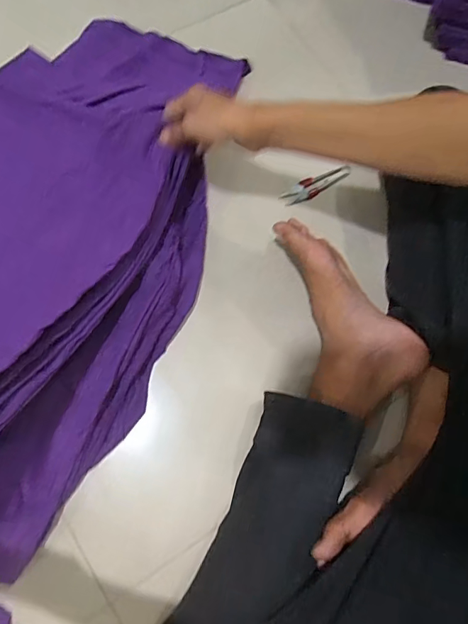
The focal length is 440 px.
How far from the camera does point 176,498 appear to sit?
0.491 metres

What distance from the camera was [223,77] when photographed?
2.069 ft

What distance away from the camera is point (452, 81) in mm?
728

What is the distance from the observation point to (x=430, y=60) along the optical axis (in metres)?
0.707

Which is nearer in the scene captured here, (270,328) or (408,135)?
(408,135)

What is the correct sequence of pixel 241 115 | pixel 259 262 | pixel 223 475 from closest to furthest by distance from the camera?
1. pixel 241 115
2. pixel 223 475
3. pixel 259 262

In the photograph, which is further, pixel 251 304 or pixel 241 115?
pixel 251 304

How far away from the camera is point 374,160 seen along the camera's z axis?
432mm

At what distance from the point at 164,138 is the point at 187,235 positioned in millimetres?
112

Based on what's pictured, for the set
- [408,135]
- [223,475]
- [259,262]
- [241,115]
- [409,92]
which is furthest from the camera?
[409,92]

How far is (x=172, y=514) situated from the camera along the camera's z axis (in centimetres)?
48.8

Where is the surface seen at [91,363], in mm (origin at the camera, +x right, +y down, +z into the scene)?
(-153, 55, 477)

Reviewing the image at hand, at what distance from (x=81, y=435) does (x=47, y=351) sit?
4.87 inches

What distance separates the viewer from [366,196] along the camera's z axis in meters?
0.600

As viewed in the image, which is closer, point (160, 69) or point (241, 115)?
point (241, 115)

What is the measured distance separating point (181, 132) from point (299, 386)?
317 millimetres

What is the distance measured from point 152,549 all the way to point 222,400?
0.569ft

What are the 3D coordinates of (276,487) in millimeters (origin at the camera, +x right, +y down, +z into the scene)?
(45, 184, 465)

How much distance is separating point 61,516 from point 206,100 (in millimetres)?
469

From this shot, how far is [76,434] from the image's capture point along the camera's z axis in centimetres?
47.4

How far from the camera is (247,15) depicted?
0.668m

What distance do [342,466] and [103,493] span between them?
26.0cm

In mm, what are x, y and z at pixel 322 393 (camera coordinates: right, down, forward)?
(98, 90, 489)
